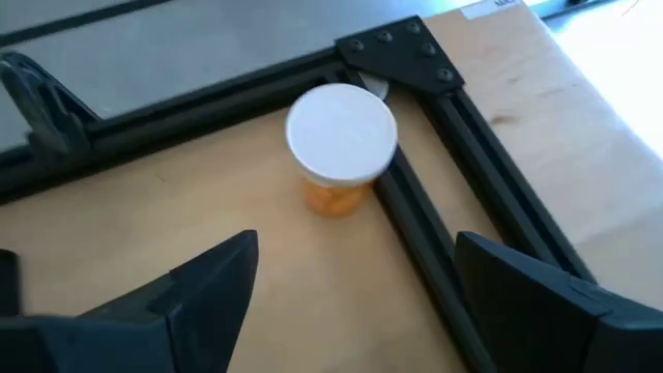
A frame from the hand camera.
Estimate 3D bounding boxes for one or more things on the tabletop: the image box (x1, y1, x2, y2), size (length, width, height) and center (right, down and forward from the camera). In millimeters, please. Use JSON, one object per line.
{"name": "orange pill bottle", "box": [286, 84, 398, 217], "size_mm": [44, 43, 67], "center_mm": [3, -10, 166]}

